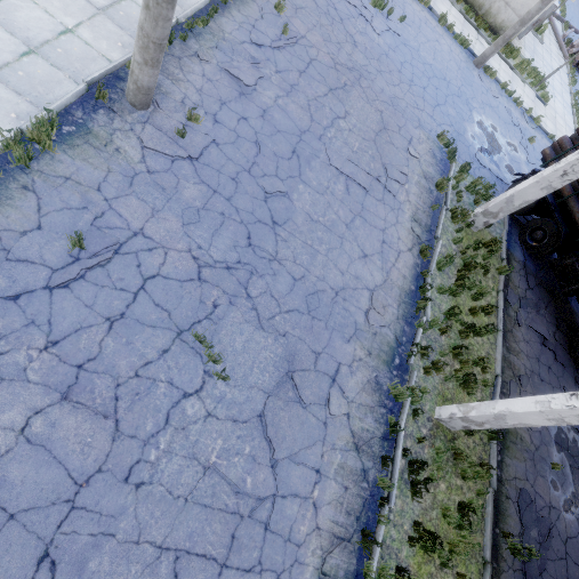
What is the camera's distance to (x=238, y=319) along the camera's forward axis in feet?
22.4

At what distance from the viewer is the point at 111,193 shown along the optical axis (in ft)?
21.3

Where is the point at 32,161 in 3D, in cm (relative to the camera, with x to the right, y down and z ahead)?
(-426, -211, 599)

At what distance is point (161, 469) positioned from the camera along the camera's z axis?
17.6 feet

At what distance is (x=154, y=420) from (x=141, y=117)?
5.88 metres

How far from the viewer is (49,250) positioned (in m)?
5.62

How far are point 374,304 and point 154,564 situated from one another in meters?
6.45

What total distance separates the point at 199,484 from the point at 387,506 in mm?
3736

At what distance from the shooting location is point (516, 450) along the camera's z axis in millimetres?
9691

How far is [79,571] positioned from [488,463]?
27.5ft

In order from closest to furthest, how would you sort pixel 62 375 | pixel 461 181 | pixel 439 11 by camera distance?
1. pixel 62 375
2. pixel 461 181
3. pixel 439 11

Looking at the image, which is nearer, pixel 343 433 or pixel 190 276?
pixel 190 276

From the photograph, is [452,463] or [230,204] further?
[452,463]

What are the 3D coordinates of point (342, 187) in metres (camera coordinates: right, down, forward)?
(1.39, -2.70, 9.84)

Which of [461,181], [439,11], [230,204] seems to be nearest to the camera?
[230,204]

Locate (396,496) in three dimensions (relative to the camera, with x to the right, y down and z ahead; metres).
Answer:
(2.14, 4.15, 7.30)

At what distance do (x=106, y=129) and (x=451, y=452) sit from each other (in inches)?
395

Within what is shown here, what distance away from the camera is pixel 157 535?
5.05 m

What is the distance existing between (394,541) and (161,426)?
498cm

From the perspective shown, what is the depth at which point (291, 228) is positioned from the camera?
840cm

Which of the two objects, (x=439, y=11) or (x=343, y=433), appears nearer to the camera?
(x=343, y=433)

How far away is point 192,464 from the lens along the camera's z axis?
5.60 meters

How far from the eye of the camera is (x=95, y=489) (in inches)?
192
